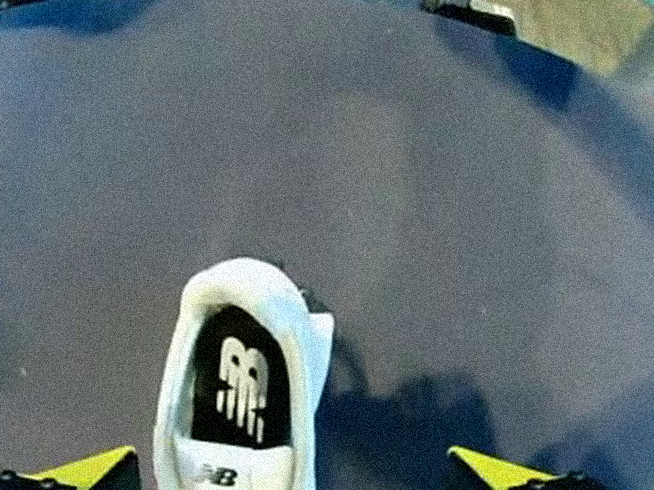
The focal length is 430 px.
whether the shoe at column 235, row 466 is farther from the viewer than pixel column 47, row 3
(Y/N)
N
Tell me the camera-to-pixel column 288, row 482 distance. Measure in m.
0.172 m
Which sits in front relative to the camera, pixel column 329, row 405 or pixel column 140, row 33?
pixel column 329, row 405
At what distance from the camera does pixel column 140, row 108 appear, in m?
0.332 m
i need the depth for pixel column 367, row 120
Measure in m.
0.333 m
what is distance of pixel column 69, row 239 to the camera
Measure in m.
0.297 m
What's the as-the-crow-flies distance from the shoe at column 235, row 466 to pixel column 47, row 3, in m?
0.540 m
